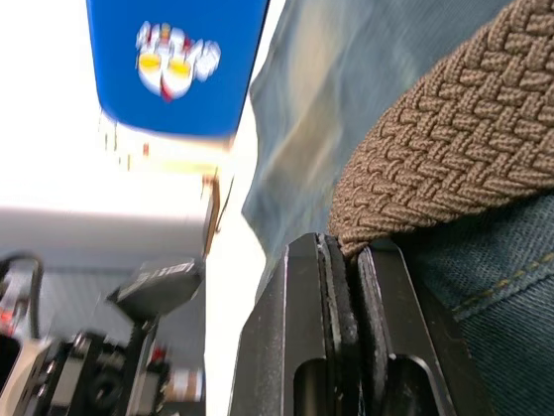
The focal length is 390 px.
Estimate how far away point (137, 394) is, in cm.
19.2
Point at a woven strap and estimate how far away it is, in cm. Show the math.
Position in the image: (527, 108)
Opposite edges: (459, 47), (514, 200)
Size in pixels = √((514 - 459)² + (200 - 47)²) = 163 px
Actual size ≈ 2.9 cm
Depth = focal length · actual size / size in pixels = 390 · 2.9 / 163 = 6.9 cm
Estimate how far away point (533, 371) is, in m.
0.073
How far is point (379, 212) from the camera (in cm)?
7.8
